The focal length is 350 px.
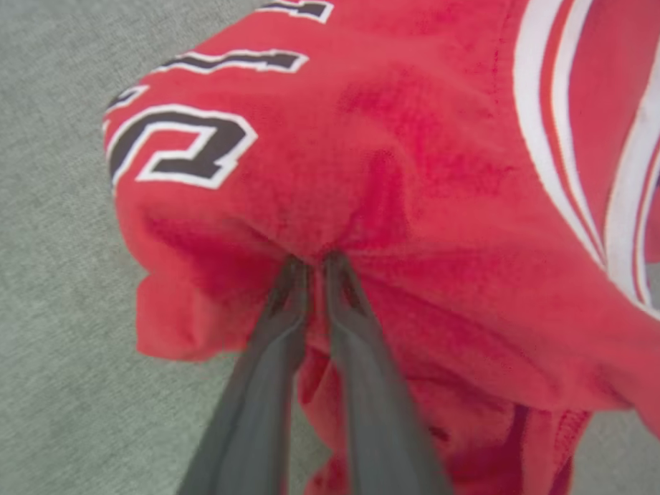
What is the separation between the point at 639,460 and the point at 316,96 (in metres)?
0.19

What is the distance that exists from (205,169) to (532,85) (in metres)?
0.10

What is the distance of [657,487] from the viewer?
0.467 ft

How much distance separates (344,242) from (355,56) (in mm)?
52

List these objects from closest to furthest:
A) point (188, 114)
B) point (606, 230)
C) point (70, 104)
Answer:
1. point (188, 114)
2. point (606, 230)
3. point (70, 104)

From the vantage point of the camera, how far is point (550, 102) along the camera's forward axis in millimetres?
102

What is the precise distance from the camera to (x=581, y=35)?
0.347ft

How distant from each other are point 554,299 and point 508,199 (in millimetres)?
31

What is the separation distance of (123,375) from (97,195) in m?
0.07

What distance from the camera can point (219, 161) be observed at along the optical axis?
0.08m

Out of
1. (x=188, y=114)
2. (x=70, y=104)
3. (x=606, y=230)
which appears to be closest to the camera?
(x=188, y=114)

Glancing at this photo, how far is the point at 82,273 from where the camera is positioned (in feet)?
0.40

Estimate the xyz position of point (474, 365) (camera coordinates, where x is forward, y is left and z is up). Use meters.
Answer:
(0.111, -0.046, -0.038)

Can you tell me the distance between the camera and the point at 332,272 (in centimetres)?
9.2

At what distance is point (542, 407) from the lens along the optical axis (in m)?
0.11

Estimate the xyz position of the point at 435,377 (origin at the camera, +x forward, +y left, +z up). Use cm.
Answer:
(11.6, -3.5, -4.3)

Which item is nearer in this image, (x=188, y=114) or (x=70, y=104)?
(x=188, y=114)

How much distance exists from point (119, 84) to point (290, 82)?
0.09 m

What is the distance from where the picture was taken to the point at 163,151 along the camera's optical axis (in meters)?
0.09

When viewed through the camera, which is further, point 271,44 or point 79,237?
point 79,237

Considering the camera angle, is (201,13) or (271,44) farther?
(201,13)

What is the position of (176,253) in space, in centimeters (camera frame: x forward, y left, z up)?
(9.1, 4.0, -0.2)

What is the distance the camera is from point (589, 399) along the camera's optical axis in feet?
0.35
